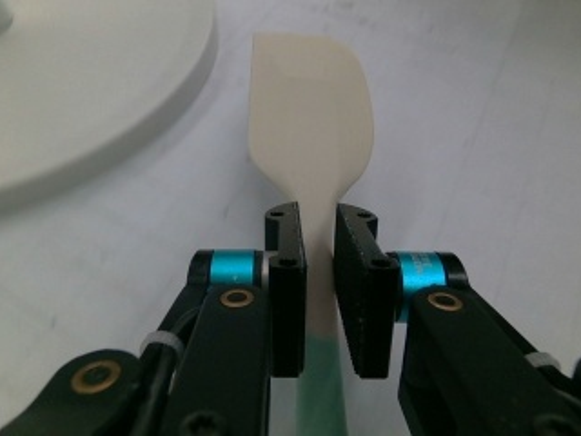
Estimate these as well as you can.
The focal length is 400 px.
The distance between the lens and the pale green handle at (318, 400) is 8.4 cm.
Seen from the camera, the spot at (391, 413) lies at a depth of 11.1 cm.
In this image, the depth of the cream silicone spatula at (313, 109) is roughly 11.8 cm.
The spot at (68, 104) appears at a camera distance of 15.5 cm.
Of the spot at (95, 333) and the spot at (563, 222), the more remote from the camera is the spot at (563, 222).
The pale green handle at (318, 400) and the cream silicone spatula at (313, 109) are 7.9 cm apart.
